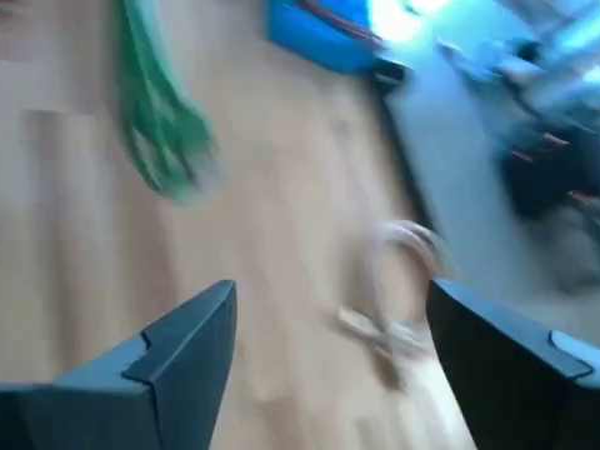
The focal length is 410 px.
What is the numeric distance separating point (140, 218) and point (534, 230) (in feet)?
9.73

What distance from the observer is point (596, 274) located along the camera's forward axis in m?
2.74

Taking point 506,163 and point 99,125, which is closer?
point 99,125

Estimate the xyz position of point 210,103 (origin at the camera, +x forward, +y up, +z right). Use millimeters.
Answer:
(399, 120, -88)

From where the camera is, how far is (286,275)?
380 millimetres

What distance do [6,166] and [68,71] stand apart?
0.320 ft

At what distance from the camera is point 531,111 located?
2.91 meters

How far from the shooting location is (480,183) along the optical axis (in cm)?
253.0

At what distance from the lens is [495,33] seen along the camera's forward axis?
3216 millimetres

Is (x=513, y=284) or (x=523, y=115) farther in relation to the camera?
(x=523, y=115)

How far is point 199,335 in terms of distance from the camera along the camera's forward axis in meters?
0.07

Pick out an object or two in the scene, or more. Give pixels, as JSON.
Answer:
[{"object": "white cable coil", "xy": [393, 281]}]

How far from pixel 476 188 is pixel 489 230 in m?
0.28

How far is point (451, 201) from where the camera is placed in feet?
7.43

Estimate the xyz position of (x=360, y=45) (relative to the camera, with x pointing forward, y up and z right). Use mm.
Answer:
(508, 225, 76)

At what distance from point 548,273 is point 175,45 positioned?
9.448 ft

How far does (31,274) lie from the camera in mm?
260

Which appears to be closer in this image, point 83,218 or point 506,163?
point 83,218
